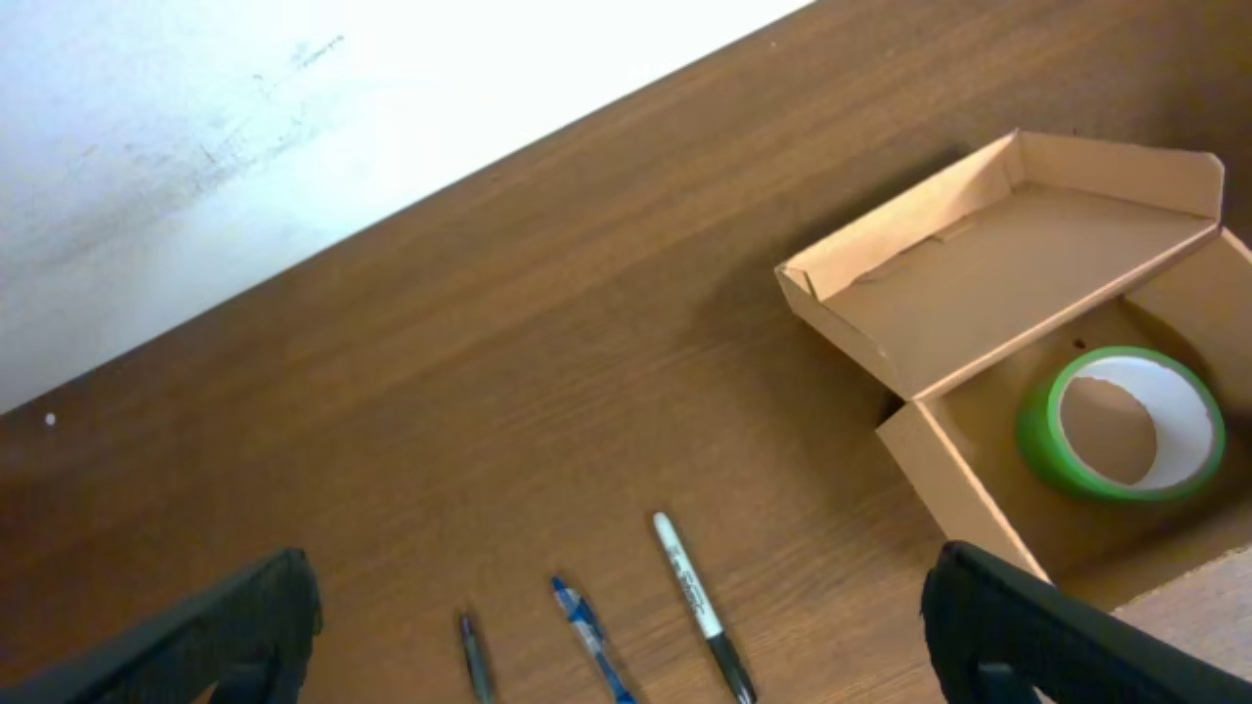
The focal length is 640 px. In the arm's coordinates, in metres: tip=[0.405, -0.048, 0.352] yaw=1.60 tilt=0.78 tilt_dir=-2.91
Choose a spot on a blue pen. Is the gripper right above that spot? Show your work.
Blue pen: pixel (580, 616)
Spot straight below the gripper: (727, 558)
Error right in the picture: about -0.101 m
Error up in the picture: about -0.040 m
Picture right, in the arm's axes = (cos(yaw), sin(yaw)) = (cos(1.60), sin(1.60)) = (-0.029, 1.000)
Picture up, in the arm's axes = (-sin(yaw), cos(yaw)) = (-1.000, -0.029)
Move = error right * picture right + error up * picture up = -0.101 * (-0.029, 1.000) + (-0.040) * (-1.000, -0.029) = (0.043, -0.100) m
Goal = tip + move = (0.405, -0.048) + (0.043, -0.100) = (0.448, -0.148) m
Distance to move = sqrt(0.043^2 + (-0.100)^2) = 0.109 m
Lined up (within 0.02 m)? 0.109 >= 0.02, so no
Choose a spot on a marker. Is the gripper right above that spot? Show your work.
Marker: pixel (711, 626)
Spot straight below the gripper: (727, 558)
Error right in the picture: about -0.011 m
Error up in the picture: about -0.044 m
Picture right, in the arm's axes = (cos(yaw), sin(yaw)) = (cos(1.60), sin(1.60)) = (-0.029, 1.000)
Picture up, in the arm's axes = (-sin(yaw), cos(yaw)) = (-1.000, -0.029)
Move = error right * picture right + error up * picture up = -0.011 * (-0.029, 1.000) + (-0.044) * (-1.000, -0.029) = (0.044, -0.010) m
Goal = tip + move = (0.405, -0.048) + (0.044, -0.010) = (0.449, -0.058) m
Distance to move = sqrt(0.044^2 + (-0.010)^2) = 0.045 m
Lined up (within 0.02 m)? 0.045 >= 0.02, so no
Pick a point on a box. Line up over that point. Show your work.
Box: pixel (1053, 253)
Spot straight below the gripper: (727, 558)
Error right in the picture: about 0.203 m
Error up in the picture: about 0.175 m
Picture right, in the arm's axes = (cos(yaw), sin(yaw)) = (cos(1.60), sin(1.60)) = (-0.029, 1.000)
Picture up, in the arm's axes = (-sin(yaw), cos(yaw)) = (-1.000, -0.029)
Move = error right * picture right + error up * picture up = 0.203 * (-0.029, 1.000) + 0.175 * (-1.000, -0.029) = (-0.181, 0.198) m
Goal = tip + move = (0.405, -0.048) + (-0.181, 0.198) = (0.224, 0.150) m
Distance to move = sqrt((-0.181)^2 + 0.198^2) = 0.268 m
Lined up already (within 0.02 m)? 0.268 >= 0.02, so no
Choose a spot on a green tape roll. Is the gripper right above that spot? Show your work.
Green tape roll: pixel (1162, 384)
Spot straight below the gripper: (727, 558)
Error right in the picture: about 0.267 m
Error up in the picture: about 0.102 m
Picture right, in the arm's axes = (cos(yaw), sin(yaw)) = (cos(1.60), sin(1.60)) = (-0.029, 1.000)
Picture up, in the arm's axes = (-sin(yaw), cos(yaw)) = (-1.000, -0.029)
Move = error right * picture right + error up * picture up = 0.267 * (-0.029, 1.000) + 0.102 * (-1.000, -0.029) = (-0.110, 0.264) m
Goal = tip + move = (0.405, -0.048) + (-0.110, 0.264) = (0.295, 0.216) m
Distance to move = sqrt((-0.110)^2 + 0.264^2) = 0.286 m
Lined up (within 0.02 m)? 0.286 >= 0.02, so no
